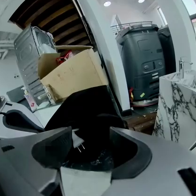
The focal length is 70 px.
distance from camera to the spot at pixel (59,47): 37 cm.
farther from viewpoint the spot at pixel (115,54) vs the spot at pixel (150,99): The spot at pixel (150,99).
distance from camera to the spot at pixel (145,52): 65 cm.
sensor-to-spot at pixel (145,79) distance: 78 cm.
